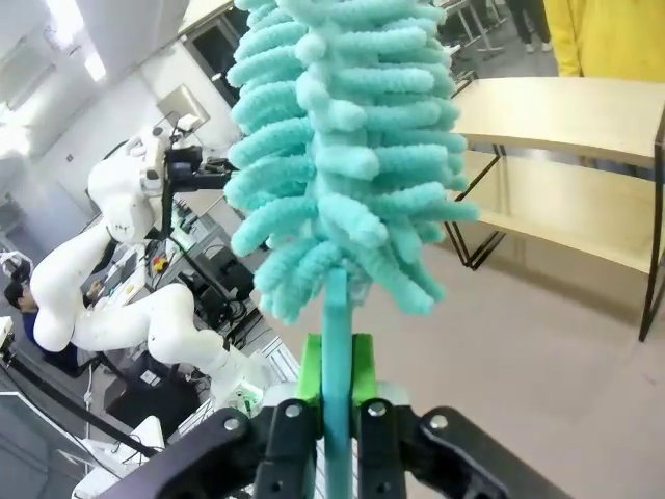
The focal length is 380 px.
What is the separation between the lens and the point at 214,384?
1.036 meters

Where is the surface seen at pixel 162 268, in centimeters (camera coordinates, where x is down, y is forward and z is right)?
(7.5, 228.8, -111.9)

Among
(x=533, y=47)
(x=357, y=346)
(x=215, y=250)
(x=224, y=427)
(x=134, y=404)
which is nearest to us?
(x=224, y=427)

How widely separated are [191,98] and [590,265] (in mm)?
5800

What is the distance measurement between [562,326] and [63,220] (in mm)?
6193

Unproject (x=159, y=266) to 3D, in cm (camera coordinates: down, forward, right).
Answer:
(6.2, 230.5, -115.2)

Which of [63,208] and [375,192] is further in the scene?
[63,208]

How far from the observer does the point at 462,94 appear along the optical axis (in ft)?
1.913

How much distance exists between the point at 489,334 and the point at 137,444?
656mm

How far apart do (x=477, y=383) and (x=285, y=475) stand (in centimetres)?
59.1

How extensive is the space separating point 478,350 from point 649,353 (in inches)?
12.25

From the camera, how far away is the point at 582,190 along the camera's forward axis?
52.3 centimetres

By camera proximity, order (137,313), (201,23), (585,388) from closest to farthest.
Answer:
1. (585,388)
2. (137,313)
3. (201,23)

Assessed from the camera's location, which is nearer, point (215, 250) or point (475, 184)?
point (475, 184)

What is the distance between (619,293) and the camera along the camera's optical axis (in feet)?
1.700

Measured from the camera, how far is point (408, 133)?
0.099 meters

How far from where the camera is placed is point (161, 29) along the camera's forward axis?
3659 mm

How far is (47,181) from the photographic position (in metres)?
4.419

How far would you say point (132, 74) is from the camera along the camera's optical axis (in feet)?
14.921

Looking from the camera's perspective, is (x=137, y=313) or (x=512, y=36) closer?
(x=137, y=313)

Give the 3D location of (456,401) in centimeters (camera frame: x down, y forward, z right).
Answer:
(24.5, 58.1, 20.8)

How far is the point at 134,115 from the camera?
4802 millimetres

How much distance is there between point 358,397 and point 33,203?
6.315m
